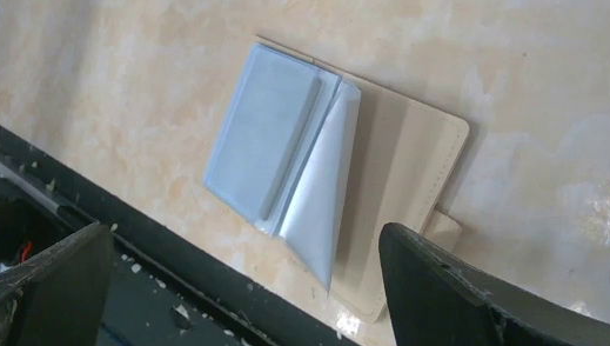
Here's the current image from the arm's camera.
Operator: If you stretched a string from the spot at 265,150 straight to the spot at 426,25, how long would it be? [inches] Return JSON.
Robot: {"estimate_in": 4.3}
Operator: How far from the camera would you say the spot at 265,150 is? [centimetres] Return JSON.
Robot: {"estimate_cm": 29.1}
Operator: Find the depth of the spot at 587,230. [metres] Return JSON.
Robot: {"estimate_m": 0.199}
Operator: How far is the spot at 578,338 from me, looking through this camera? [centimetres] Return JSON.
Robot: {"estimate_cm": 7.3}
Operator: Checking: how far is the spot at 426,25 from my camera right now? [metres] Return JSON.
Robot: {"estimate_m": 0.248}
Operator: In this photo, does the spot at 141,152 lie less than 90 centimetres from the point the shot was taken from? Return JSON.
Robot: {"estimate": true}
